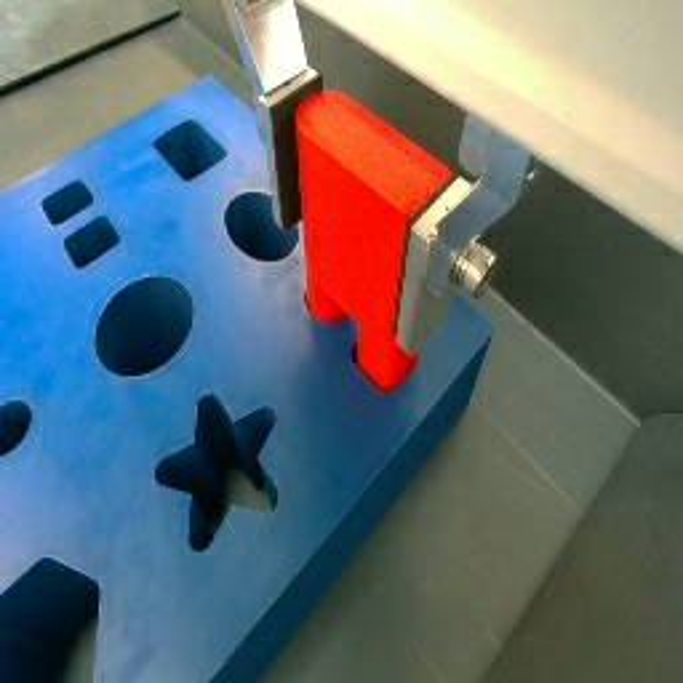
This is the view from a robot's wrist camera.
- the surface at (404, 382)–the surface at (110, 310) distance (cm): 13.8
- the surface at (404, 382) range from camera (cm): 17.2
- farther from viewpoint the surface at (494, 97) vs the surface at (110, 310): surface at (110, 310)
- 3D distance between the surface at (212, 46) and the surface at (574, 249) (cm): 35.4
